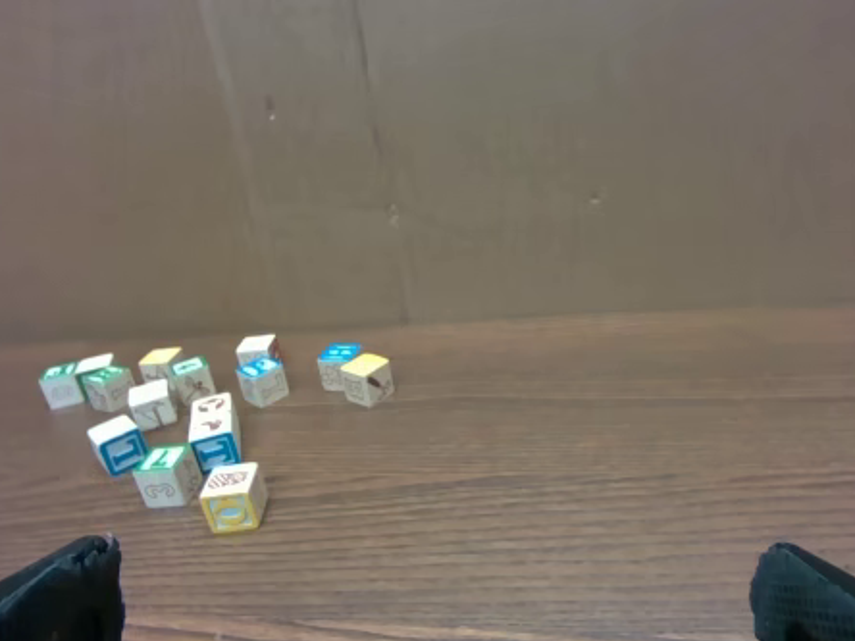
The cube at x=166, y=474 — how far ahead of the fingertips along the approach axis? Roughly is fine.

Approx. 264 millimetres.

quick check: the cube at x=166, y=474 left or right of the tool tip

Left.

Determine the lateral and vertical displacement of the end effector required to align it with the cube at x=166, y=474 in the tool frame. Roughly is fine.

Left by 191 millimetres / down by 177 millimetres.

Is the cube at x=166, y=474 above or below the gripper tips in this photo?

Above.

